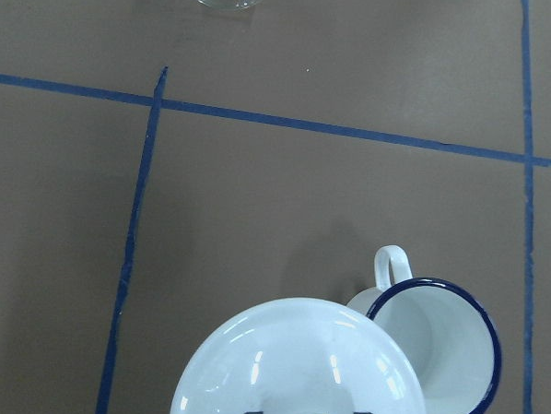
camera to point (488,361) distance pls
About 31.1 cm.
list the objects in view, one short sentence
There's a white plate or shallow bowl, a white mug with a dark rim, and part of a shiny rounded object at the top edge.
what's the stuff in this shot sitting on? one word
Table
Estimate depth: point (318,187).
About 42.6 cm.
How far into the scene is the cup near (444,352), counting from the camera?
About 34.3 cm.
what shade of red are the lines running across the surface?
They're blue, not red.
